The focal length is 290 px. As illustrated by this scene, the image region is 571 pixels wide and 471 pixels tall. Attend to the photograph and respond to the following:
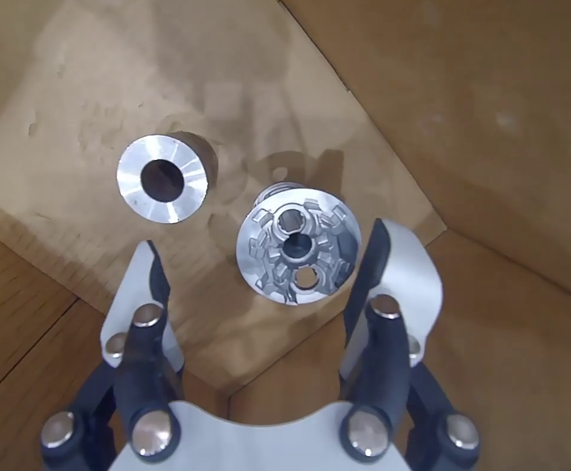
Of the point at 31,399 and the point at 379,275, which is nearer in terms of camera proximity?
the point at 379,275

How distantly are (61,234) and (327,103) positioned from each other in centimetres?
18.4

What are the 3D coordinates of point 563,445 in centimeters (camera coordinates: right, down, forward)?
(9.4, 7.1, 9.4)

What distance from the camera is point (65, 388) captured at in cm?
15.2

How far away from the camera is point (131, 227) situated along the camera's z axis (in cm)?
17.9

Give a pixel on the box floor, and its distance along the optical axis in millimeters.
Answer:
(78, 57), 138 millimeters

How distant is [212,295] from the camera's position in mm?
205

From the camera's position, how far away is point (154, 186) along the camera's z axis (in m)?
0.13

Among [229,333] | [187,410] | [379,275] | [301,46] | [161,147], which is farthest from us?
[229,333]

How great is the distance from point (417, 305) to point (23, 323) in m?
0.20

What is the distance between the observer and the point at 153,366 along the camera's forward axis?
0.07 m

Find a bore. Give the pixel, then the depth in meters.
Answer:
(163,184), 0.130 meters

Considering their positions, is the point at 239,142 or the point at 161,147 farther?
the point at 239,142

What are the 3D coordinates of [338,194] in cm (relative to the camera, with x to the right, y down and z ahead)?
(3.3, -2.5, 18.6)

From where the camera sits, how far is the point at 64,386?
0.15 meters

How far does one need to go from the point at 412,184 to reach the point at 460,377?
11.2 centimetres

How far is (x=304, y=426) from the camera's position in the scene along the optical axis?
0.06 meters

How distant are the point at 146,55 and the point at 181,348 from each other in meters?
0.20

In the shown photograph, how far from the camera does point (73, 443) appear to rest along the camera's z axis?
2.54 inches
